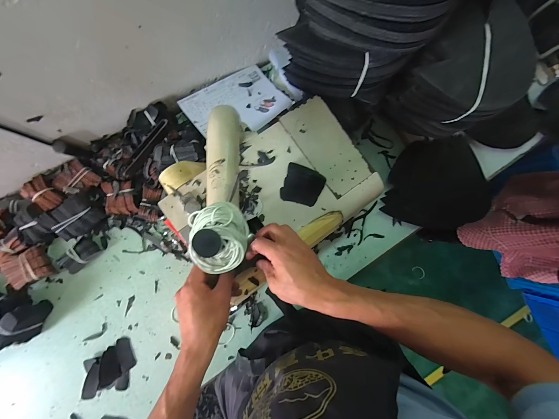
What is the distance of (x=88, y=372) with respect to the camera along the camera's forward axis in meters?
0.470

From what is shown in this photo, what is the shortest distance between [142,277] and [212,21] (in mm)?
506

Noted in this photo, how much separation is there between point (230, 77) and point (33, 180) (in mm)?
450

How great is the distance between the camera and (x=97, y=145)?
0.496 m

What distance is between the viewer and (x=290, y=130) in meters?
0.429

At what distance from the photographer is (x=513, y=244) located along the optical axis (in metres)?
0.682

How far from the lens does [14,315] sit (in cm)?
42.3

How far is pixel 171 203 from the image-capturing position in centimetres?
39.7

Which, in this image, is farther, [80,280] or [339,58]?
[80,280]

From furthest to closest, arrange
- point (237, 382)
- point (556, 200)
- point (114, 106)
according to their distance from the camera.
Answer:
point (556, 200) → point (114, 106) → point (237, 382)

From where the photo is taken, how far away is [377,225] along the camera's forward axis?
22.44 inches

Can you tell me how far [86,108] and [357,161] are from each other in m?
0.480

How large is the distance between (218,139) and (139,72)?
23.8cm

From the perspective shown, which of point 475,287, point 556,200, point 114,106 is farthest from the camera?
point 475,287

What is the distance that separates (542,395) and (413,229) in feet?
1.306

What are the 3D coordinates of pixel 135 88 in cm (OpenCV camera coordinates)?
(-25.5, -21.5, 42.7)

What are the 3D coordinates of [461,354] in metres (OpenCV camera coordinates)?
(0.205, 0.164, 0.271)

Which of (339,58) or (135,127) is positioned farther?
(135,127)

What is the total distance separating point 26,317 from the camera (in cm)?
43.9

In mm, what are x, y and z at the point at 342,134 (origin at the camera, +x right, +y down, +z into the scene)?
(114, -136, 435)

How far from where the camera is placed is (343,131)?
43.6 centimetres

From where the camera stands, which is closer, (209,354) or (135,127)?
(209,354)

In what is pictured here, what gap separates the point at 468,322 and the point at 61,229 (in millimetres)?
676
